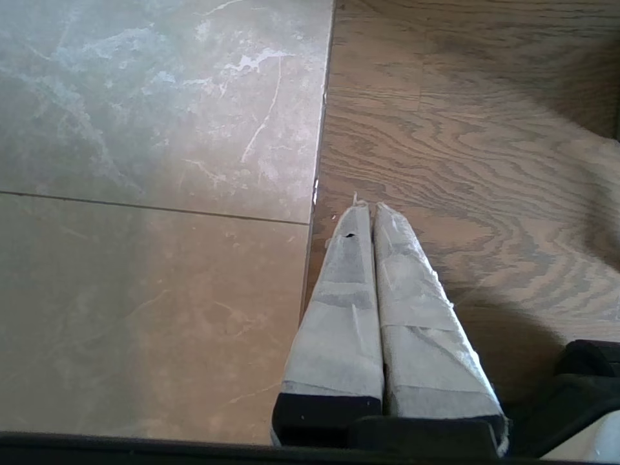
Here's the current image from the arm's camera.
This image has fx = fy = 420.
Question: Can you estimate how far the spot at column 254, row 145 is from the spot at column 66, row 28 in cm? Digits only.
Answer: 31.7

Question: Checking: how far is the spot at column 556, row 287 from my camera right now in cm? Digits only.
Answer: 56.6

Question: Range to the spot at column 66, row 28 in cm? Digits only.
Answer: 60.8

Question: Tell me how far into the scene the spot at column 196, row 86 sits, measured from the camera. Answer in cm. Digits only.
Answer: 59.6

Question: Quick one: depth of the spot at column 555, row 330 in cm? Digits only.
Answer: 56.8

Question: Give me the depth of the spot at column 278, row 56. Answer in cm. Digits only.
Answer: 58.9

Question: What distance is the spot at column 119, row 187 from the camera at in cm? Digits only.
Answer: 60.3

